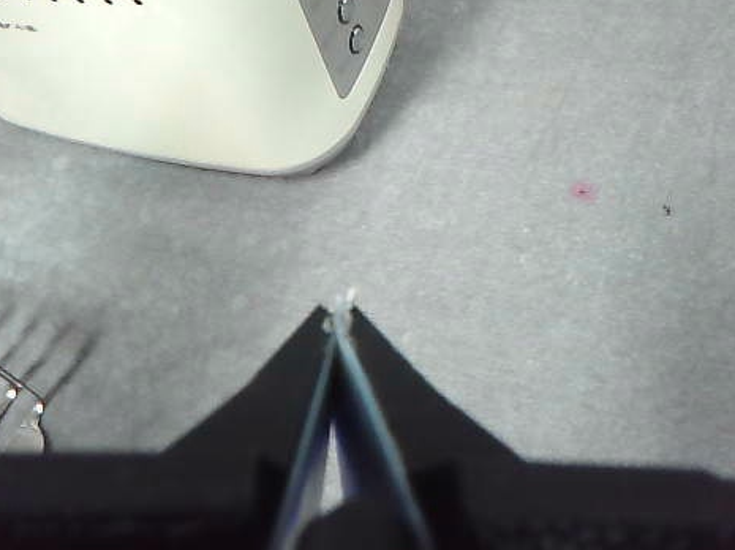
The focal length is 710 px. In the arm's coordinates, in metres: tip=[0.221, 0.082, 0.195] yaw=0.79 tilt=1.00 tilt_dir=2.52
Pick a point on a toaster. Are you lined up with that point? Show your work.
Toaster: pixel (117, 41)
Going straight down, the gripper lands at: (457, 511)
Error right in the picture ≈ -0.112 m
Error up in the picture ≈ 0.160 m
Picture right, in the arm's axes = (cos(yaw), sin(yaw)) = (cos(0.79), sin(0.79)) = (0.704, 0.710)
Picture up, in the arm's axes = (-sin(yaw), cos(yaw)) = (-0.710, 0.704)
Move = error right × picture right + error up × picture up = -0.112 × (0.704, 0.710) + 0.160 × (-0.710, 0.704) = (-0.192, 0.033) m
Goal = tip + move = (0.221, 0.082) + (-0.192, 0.033) = (0.029, 0.115) m
Distance to move = √((-0.192)² + 0.033²) = 0.195 m
Lined up (within 0.02 m)? 0.195 ≥ 0.02, so no
